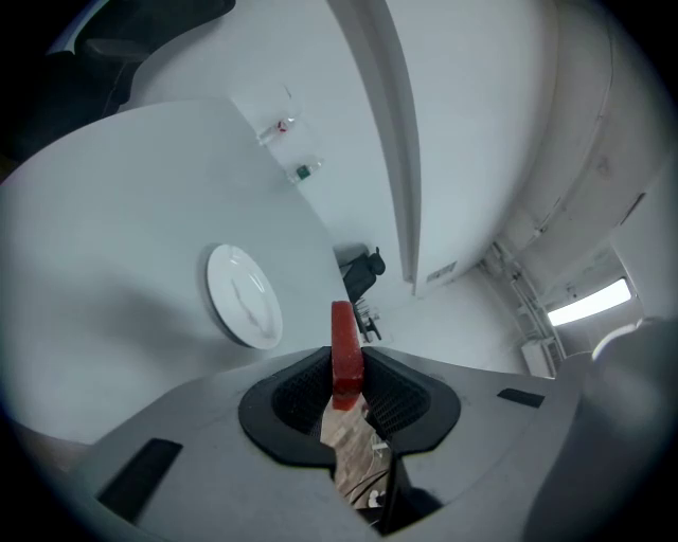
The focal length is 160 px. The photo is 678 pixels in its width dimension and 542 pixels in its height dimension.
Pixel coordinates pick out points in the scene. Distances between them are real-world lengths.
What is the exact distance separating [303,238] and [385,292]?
2.289 m

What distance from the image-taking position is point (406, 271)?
2.258 meters

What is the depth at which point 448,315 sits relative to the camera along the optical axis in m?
2.634

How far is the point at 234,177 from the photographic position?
31.6cm

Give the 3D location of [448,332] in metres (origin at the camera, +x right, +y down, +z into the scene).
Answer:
(1.942, 1.136, 2.507)

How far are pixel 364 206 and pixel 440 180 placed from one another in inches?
22.15

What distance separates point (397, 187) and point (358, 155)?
408 millimetres

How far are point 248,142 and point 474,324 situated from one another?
3685mm

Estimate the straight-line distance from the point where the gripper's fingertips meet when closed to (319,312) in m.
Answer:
0.363

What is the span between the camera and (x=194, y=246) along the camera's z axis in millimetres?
171

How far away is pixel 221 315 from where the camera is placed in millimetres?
164

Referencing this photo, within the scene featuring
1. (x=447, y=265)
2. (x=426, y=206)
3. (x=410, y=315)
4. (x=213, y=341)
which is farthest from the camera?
(x=410, y=315)

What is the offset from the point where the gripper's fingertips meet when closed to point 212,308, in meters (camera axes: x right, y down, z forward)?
(-0.172, -0.006, 0.057)

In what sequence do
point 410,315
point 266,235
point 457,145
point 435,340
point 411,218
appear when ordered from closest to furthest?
point 266,235, point 457,145, point 411,218, point 435,340, point 410,315

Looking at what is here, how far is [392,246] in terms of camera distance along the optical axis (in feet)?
5.407

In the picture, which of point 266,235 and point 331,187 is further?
point 331,187

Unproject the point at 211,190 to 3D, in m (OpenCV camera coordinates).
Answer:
(-0.245, -0.152, 0.231)

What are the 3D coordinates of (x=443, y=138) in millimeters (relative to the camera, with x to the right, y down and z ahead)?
(564, -745, 650)

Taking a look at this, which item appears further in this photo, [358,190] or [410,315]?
[410,315]

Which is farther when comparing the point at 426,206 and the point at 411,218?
the point at 411,218

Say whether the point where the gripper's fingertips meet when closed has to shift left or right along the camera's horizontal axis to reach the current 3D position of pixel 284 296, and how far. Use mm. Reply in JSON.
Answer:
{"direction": "left", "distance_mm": 133}

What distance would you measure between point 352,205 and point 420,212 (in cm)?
52.9

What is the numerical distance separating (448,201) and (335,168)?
3.042 feet

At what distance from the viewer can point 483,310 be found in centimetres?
239.6

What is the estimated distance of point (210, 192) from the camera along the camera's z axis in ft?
0.746

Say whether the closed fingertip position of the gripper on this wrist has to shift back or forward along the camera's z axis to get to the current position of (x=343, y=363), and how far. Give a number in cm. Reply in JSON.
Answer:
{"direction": "back", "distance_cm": 2.3}

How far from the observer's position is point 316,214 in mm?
1065
